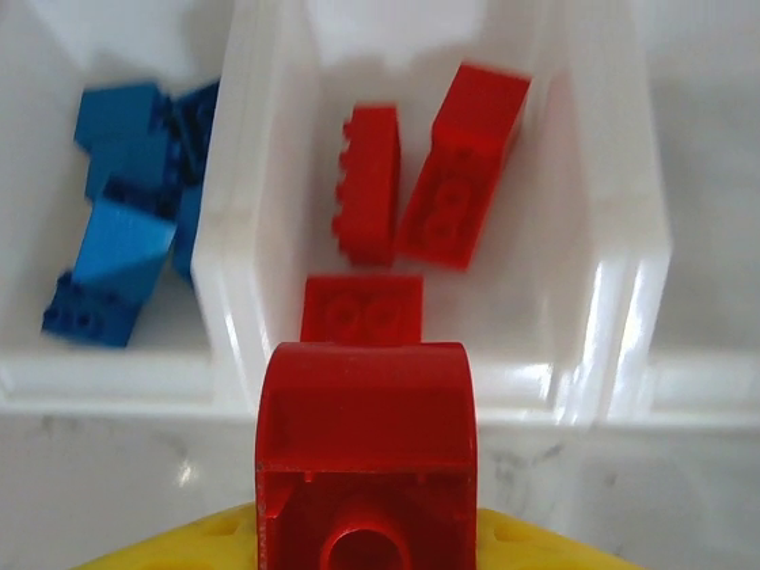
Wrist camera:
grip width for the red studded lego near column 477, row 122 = 3cm
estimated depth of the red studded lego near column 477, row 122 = 22cm
